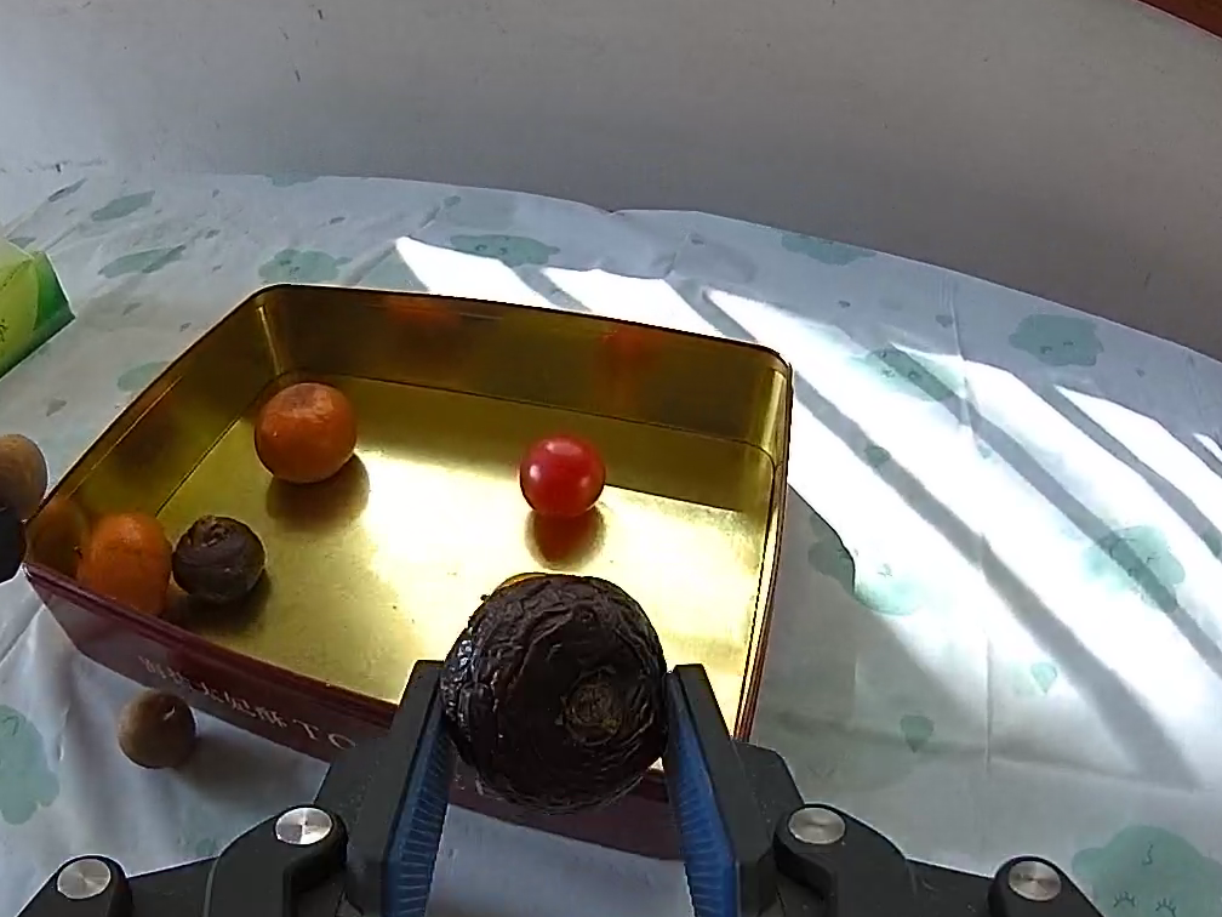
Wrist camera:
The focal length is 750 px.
how far is the small dark fruit at pixel column 218, row 559 from the tabletop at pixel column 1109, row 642 in real life
A rough figure will do. It comes to 33 centimeters.
What is the distance between the camera and the cherry tomato? A rough figure will do. The cherry tomato sits about 26 centimeters away.
Compare the depth of the wrinkled dark fruit at pixel column 558, row 696 and the small dark fruit at pixel column 218, row 559. Which is farther? The small dark fruit, by depth.
In this image, is the wrinkled dark fruit at pixel column 558, row 696 narrower than 7 centimeters? Write 1 for yes and 0 for no. 1
